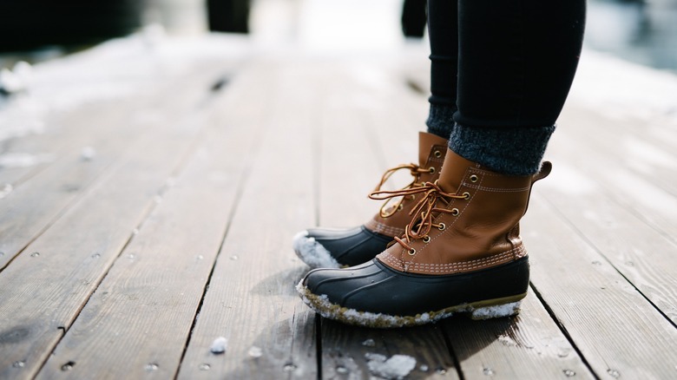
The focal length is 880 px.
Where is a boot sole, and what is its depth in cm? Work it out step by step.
Location: (409, 320)
Opposite edges: (303, 301), (518, 311)
Size in pixels = sqrt((518 - 303)^2 + (311 - 301)^2) = 215 px
Actual size ≈ 26.3 cm
Depth = focal length * actual size / size in pixels = 880 * 26.3 / 215 = 107.6 cm
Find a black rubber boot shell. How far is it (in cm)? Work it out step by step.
Location: (413, 293)
Opposite edges: (302, 297), (526, 290)
Size in pixels = sqrt((526 - 302)^2 + (297 - 290)^2) = 224 px
Actual size ≈ 27.4 cm
Depth = focal length * actual size / size in pixels = 880 * 27.4 / 224 = 107.6 cm
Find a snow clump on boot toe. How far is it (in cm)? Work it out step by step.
Location: (312, 252)
Opposite edges: (294, 237), (338, 267)
Size in pixels = sqrt((338 - 294)^2 + (267 - 237)^2) = 53 px
Actual size ≈ 7.3 cm
Depth = focal length * actual size / size in pixels = 880 * 7.3 / 53 = 121.2 cm
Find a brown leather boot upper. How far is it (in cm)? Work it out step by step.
Location: (463, 221)
Opposite edges: (387, 265), (550, 167)
Size in pixels = sqrt((550 - 387)^2 + (265 - 167)^2) = 190 px
Actual size ≈ 23.3 cm
Depth = focal length * actual size / size in pixels = 880 * 23.3 / 190 = 107.9 cm
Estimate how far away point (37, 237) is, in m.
1.355
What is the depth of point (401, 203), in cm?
119.6
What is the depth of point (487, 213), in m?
1.075
